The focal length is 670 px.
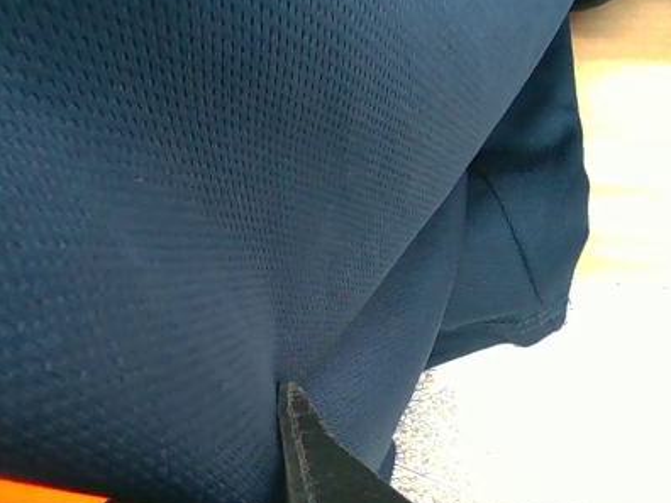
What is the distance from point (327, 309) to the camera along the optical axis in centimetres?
14.2

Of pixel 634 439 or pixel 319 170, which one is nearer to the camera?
pixel 319 170

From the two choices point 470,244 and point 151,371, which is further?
point 470,244

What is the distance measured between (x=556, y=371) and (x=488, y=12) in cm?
15.6

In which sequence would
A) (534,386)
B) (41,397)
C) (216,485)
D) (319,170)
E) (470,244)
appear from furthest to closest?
(534,386) → (470,244) → (319,170) → (216,485) → (41,397)

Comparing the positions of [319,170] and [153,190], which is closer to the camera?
[153,190]

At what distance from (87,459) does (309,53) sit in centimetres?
7.5

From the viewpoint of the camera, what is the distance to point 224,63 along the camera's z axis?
101 mm

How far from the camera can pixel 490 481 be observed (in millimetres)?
263

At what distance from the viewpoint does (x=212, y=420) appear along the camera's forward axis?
3.53 inches

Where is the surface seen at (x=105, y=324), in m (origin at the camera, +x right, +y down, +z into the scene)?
(-0.027, 0.008, 0.075)

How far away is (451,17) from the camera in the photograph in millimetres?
154

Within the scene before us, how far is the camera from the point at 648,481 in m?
0.249

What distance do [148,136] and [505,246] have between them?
6.85 inches

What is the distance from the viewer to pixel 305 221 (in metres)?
0.127

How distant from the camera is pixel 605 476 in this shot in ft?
0.831

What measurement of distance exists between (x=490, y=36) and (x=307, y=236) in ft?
0.258

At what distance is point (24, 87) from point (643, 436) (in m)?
0.251

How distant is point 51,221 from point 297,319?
0.218ft

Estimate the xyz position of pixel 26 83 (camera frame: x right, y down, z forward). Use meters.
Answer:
(-0.036, -0.019, 0.075)

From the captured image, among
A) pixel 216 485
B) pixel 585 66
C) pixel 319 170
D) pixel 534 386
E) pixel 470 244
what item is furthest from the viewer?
pixel 585 66

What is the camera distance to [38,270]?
2.69 inches

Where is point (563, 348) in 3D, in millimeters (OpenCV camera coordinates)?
(91, 39, 274)
